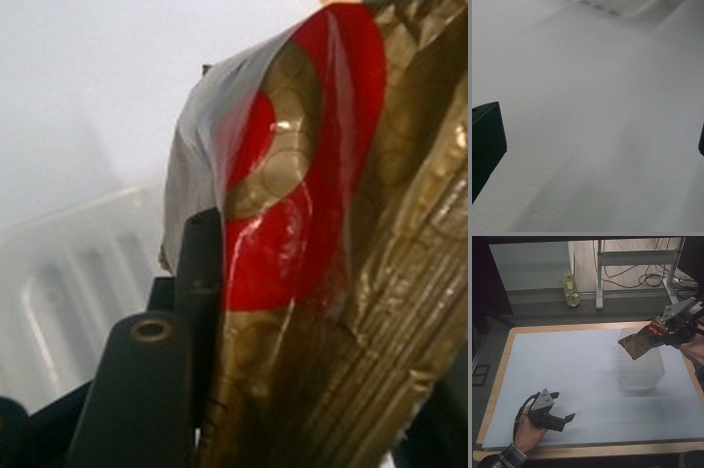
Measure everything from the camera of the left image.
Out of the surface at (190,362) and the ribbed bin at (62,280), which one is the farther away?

My answer is the ribbed bin at (62,280).

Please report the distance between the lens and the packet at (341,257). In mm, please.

It's about 65 millimetres away.

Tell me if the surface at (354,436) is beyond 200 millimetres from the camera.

No.

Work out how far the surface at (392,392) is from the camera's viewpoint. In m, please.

Maybe 0.060 metres.

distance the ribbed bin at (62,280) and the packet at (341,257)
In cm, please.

~26.1 centimetres

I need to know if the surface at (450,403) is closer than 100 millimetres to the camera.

Yes.

